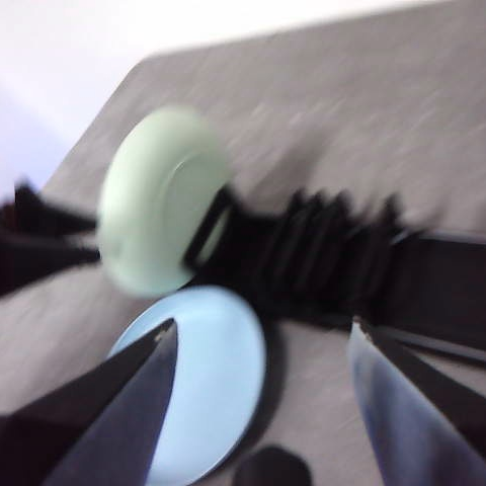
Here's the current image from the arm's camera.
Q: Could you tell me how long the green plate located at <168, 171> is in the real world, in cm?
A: 18.5 cm
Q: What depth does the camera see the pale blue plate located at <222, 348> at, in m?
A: 0.476 m
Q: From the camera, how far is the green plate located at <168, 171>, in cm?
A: 41.5 cm
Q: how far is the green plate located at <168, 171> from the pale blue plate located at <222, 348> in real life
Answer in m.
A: 0.191 m
